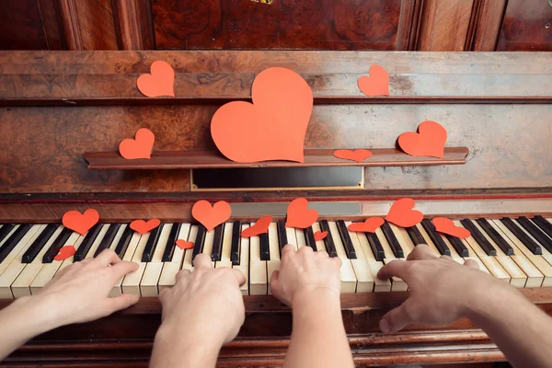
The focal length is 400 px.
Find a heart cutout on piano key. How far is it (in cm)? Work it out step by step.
Pixel: (450, 227)
Edge pixels: (431, 220), (469, 235)
Span in the image = √((469 - 431)² + (235 - 220)²) = 41 px
True span ≈ 5.6 cm
Distance from the camera = focal length × true span / span in the image = 400 × 5.6 / 41 = 54.6 cm
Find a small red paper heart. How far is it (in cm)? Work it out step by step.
Pixel: (424, 140)
Edge pixels: (398, 144), (445, 137)
Span in the image = √((445 - 398)² + (144 - 137)²) = 48 px
True span ≈ 6.6 cm
Distance from the camera = focal length × true span / span in the image = 400 × 6.6 / 48 = 55.0 cm
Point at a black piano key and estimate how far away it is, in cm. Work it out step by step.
Pixel: (522, 235)
Edge pixels: (501, 218), (542, 253)
Span in the image = √((542 - 501)² + (253 - 218)²) = 54 px
True span ≈ 7.1 cm
Distance from the camera = focal length × true span / span in the image = 400 × 7.1 / 54 = 52.6 cm
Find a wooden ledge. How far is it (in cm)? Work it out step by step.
Pixel: (227, 164)
Edge pixels: (86, 161), (465, 158)
Span in the image = √((465 - 86)² + (161 - 158)²) = 379 px
True span ≈ 49.8 cm
Distance from the camera = focal length × true span / span in the image = 400 × 49.8 / 379 = 52.6 cm
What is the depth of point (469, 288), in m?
0.387
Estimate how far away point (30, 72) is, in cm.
51.6
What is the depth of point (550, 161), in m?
0.578
